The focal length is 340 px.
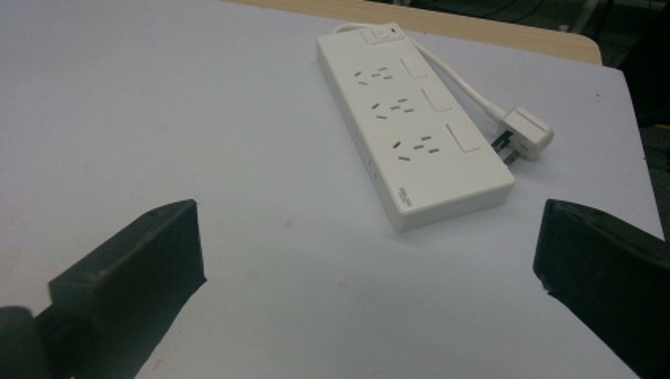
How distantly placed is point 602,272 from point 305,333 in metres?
0.162

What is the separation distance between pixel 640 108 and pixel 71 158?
1.367 m

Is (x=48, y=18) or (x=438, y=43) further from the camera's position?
(x=48, y=18)

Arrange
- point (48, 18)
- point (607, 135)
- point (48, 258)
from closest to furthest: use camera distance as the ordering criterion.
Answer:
point (48, 258) < point (607, 135) < point (48, 18)

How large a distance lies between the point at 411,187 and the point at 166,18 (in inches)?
14.79

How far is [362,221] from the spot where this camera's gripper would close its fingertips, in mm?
132

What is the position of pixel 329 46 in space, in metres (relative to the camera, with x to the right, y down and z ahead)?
(-0.005, -0.136, 0.328)

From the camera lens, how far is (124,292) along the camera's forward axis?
6.2 cm

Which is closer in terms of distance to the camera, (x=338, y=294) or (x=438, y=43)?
(x=338, y=294)

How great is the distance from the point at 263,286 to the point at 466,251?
0.443 ft

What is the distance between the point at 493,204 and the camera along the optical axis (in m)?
0.245

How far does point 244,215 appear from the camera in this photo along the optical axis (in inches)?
9.73

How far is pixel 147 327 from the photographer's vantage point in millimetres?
68

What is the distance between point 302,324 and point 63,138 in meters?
0.267

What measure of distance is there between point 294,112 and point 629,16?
2.001 m

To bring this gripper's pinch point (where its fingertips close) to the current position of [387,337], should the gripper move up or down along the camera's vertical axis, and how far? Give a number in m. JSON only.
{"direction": "down", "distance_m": 0.079}

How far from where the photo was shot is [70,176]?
0.271 metres

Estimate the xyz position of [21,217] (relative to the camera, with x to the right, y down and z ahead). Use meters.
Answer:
(-0.229, 0.021, 0.250)

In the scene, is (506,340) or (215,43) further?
(215,43)

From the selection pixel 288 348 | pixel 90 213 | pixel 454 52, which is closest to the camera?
pixel 288 348

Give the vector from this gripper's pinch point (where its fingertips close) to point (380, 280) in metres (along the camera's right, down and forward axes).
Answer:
(0.020, 0.051, 0.105)

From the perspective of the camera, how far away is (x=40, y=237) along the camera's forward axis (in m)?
0.240

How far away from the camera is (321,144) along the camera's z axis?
28.6 cm

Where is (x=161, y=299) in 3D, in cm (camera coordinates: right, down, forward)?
(-3.6, 2.3, 7.2)

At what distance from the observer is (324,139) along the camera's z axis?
0.290 m

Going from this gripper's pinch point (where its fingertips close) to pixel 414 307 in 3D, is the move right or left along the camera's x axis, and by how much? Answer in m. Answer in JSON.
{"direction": "right", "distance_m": 0.040}

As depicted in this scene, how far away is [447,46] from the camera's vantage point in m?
0.364
